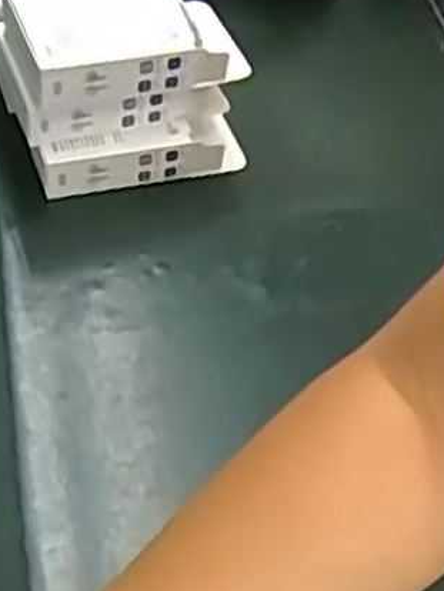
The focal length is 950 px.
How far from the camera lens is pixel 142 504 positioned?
0.472 m

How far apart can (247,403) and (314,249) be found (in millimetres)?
132

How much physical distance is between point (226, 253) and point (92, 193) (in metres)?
0.098

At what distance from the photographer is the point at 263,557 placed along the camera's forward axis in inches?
11.99

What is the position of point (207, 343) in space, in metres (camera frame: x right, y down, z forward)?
(-0.008, 0.028, 0.545)

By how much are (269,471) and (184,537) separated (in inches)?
1.43

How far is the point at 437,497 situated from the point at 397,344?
52mm

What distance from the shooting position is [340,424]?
316mm

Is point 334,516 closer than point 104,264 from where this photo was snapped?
Yes

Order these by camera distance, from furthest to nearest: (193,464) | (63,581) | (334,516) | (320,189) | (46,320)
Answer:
(320,189), (46,320), (193,464), (63,581), (334,516)

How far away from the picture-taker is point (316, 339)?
1.827 feet

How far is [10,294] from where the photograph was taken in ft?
1.802

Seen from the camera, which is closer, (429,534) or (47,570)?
(429,534)

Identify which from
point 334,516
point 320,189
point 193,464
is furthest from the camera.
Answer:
point 320,189

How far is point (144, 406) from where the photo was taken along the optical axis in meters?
0.510

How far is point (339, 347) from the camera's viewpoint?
55.3 cm

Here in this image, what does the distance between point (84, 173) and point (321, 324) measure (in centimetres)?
17.7

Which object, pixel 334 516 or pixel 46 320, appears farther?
pixel 46 320

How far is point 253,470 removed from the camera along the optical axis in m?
0.324

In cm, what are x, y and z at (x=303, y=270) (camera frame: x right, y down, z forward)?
(4.9, -1.4, 59.6)

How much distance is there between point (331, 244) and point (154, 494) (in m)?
0.216

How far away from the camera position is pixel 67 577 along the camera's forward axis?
437mm

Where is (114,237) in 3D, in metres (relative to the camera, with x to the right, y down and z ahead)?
(-0.067, -0.035, 0.600)
